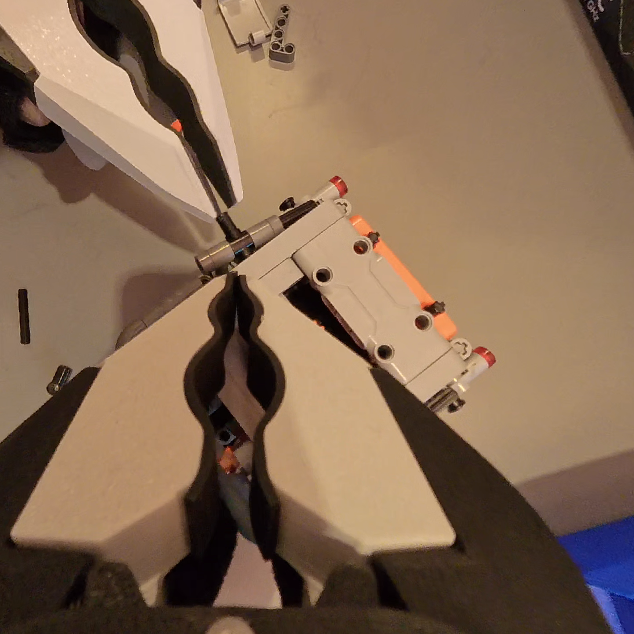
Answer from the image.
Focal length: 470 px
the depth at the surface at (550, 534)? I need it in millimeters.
71 mm.
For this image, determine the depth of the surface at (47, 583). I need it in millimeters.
53 mm.
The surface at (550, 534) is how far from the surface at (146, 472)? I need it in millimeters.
59 mm.
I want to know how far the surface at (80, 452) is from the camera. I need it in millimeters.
70 mm.
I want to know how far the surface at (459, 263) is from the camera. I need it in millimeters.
282 mm.
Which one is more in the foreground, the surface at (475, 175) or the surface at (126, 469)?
The surface at (126, 469).
